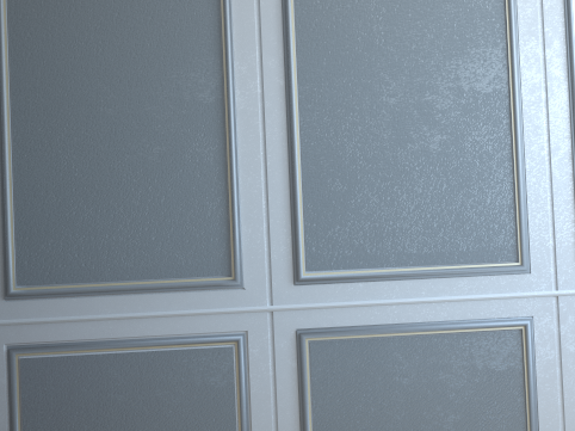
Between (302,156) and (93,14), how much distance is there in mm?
888

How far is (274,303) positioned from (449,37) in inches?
44.9

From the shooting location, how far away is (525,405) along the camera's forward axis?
3781 millimetres

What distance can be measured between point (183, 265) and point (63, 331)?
18.4 inches

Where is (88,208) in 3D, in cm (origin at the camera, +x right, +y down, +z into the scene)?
(-69, -3, 375)

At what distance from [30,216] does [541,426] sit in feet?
6.41

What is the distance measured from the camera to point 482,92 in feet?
12.4

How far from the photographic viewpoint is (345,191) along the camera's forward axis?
3766 mm

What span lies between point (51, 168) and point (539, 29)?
5.95 feet

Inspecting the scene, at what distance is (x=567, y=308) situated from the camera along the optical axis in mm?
3779

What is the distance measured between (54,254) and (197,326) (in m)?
0.56

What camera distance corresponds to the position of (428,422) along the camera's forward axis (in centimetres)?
377

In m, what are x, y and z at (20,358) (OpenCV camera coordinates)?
(-0.92, 0.49, 3.75)

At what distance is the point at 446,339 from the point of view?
3.77 metres

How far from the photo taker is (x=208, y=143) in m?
3.76

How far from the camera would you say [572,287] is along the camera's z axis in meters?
3.78

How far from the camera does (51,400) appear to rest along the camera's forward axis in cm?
375

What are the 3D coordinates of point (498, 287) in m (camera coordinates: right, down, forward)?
(0.76, 0.26, 3.77)
